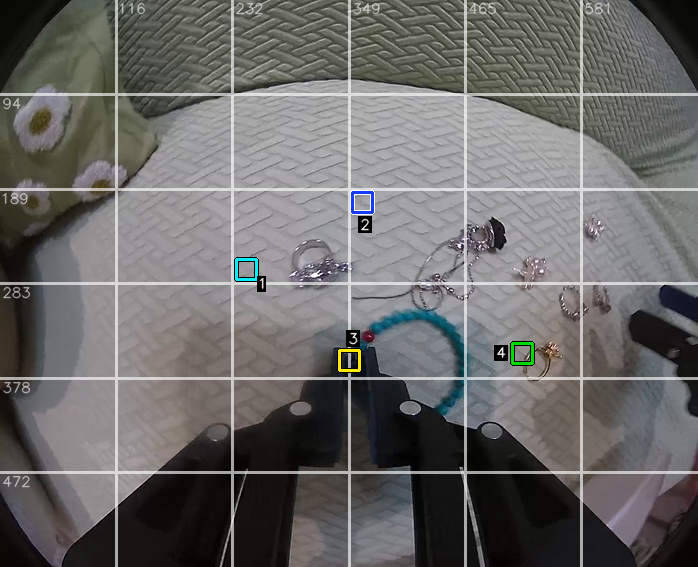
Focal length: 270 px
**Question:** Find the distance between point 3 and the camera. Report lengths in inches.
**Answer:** 4.5 in

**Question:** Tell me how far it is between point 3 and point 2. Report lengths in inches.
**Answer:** 3.1 in

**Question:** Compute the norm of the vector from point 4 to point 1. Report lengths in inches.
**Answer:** 5.9 in

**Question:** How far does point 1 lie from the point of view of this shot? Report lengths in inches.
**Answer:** 4.8 in

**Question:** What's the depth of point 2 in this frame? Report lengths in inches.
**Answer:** 5.2 in

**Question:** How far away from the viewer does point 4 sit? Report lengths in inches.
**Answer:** 4.7 in

